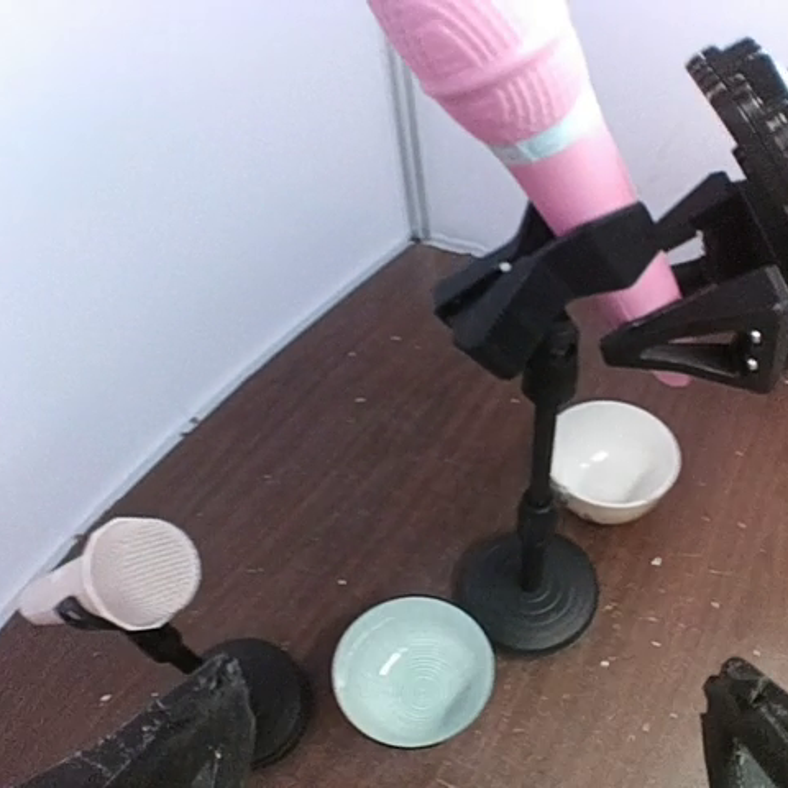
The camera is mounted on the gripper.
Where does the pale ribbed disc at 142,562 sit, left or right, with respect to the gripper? Left, no doubt.
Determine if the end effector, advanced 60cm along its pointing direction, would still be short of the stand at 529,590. no
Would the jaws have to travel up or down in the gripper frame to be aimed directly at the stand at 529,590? Move down.
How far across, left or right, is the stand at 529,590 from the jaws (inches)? About 1.6in right.
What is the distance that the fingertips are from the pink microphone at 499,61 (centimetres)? It's 14.8cm.
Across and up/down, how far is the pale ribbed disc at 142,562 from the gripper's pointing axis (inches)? The gripper should go 5.3in left and 1.9in down.
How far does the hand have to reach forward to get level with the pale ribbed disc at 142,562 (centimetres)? About 8.5cm, forward only.
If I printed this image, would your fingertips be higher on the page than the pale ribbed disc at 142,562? No.
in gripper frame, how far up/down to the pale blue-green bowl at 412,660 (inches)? Go 9.4in down.
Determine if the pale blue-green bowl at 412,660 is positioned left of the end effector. yes
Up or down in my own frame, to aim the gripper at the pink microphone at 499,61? Shift up.
